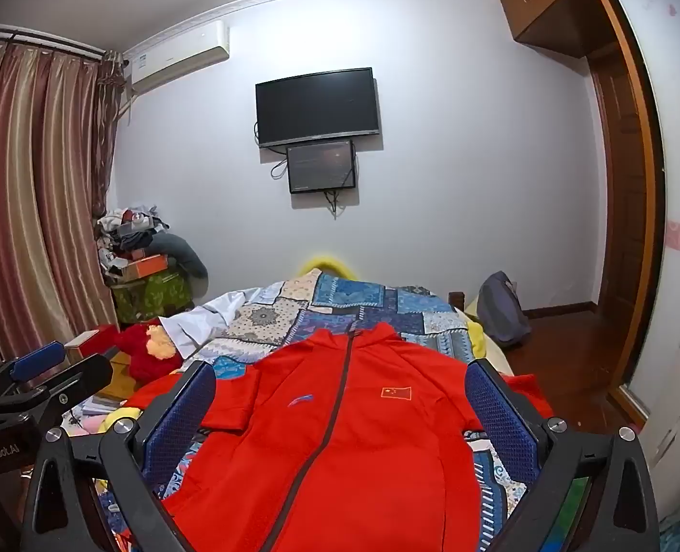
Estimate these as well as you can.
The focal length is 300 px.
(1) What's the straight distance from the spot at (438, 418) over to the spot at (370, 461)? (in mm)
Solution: Roughly 162 millimetres.
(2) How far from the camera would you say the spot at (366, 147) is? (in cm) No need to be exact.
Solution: I'd estimate 168 centimetres.
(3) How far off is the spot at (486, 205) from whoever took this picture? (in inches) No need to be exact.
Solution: The depth is 67 inches.
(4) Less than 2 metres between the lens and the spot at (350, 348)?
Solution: yes
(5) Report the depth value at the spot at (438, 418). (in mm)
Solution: Close to 440 millimetres.
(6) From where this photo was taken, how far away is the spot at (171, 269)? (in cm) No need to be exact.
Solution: The camera is 179 centimetres from the spot at (171, 269).
